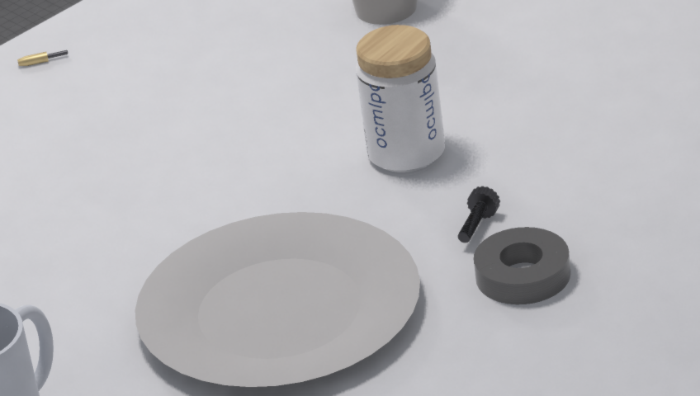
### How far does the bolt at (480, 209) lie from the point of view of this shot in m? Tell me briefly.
2.06 metres or so.

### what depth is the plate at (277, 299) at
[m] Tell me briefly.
Somewhere near 2.01 metres.

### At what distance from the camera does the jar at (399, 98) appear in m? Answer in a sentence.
The depth is 2.09 metres.

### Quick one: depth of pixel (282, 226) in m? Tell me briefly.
2.07 metres.

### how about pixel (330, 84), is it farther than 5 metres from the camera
no

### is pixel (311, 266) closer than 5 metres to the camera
yes

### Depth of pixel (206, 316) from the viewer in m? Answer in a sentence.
Pixel (206, 316) sits about 2.00 metres away.

